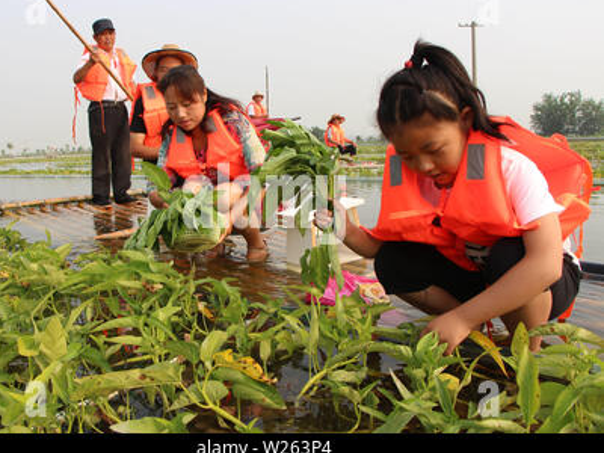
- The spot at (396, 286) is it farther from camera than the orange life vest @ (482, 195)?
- yes
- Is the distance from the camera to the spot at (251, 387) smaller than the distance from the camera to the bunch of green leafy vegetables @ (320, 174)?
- yes
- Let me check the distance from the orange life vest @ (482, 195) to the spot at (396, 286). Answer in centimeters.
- 45.6 cm
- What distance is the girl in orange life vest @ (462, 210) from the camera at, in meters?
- 1.930 m
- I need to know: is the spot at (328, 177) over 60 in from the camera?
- yes
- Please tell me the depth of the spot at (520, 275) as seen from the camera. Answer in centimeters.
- 178.0 cm
